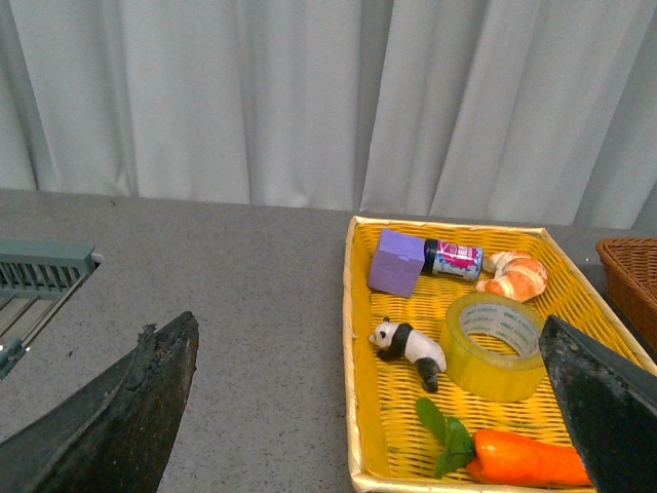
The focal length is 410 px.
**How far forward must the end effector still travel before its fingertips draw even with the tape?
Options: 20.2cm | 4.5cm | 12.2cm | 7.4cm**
20.2cm

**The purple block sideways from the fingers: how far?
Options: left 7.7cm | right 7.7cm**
right 7.7cm

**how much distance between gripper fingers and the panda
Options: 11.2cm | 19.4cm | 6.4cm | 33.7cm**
33.7cm

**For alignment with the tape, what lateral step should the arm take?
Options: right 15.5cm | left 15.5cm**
right 15.5cm

